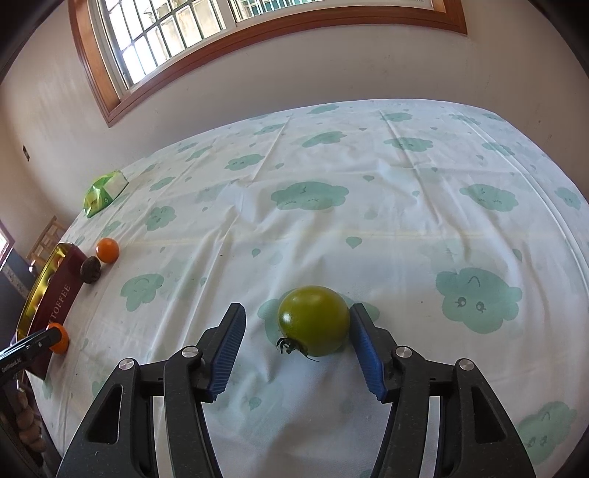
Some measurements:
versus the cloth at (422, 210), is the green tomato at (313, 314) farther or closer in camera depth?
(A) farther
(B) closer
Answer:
B
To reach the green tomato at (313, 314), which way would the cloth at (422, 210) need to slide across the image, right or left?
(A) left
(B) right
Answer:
A
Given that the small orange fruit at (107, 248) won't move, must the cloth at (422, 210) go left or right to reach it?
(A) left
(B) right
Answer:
A
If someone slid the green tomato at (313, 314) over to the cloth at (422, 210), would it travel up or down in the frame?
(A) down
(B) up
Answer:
B
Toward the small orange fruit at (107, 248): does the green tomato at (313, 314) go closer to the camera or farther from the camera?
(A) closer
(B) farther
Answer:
B
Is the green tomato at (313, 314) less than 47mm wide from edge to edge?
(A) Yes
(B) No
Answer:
A
